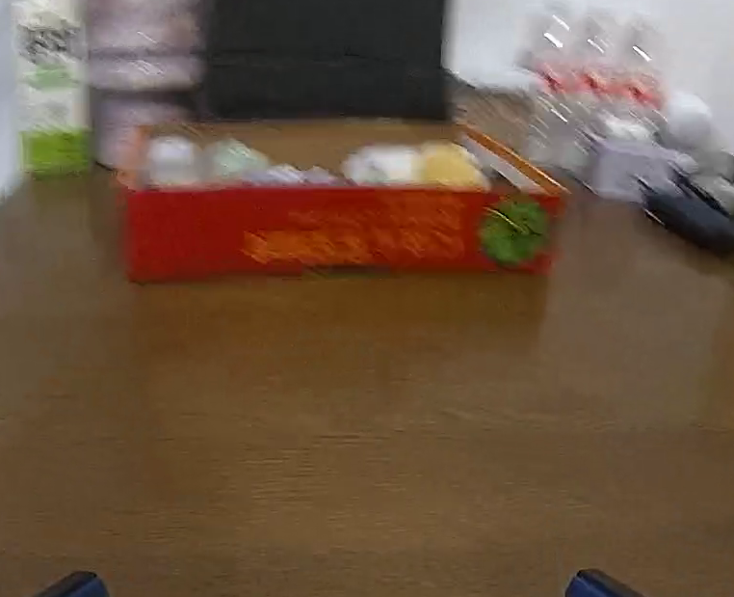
The estimated depth of the surface at (138,40) from the camera is 0.694m.
In this photo, of the surface at (149,560) and the surface at (136,231), the more distant one is the surface at (136,231).
The camera is separated from the surface at (238,17) by 0.713m.
The camera's distance to the surface at (398,289) comes out to 0.510m.
The z-distance from the camera to the surface at (268,360) is 0.408m.
The surface at (608,366) sits 0.435m from the camera.
